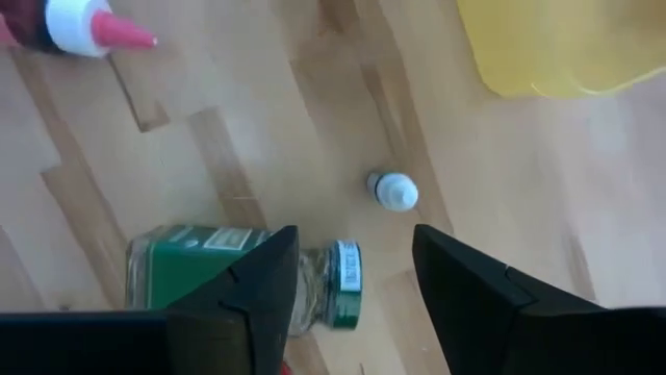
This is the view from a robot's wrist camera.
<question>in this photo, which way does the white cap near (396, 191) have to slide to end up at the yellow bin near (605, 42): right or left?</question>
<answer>right</answer>
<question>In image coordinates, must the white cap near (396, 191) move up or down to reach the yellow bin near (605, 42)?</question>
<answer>up</answer>
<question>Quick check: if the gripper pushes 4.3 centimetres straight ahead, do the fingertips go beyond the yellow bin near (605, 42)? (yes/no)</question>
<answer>no</answer>
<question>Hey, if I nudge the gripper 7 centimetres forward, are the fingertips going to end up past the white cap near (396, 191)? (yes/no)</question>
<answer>yes</answer>
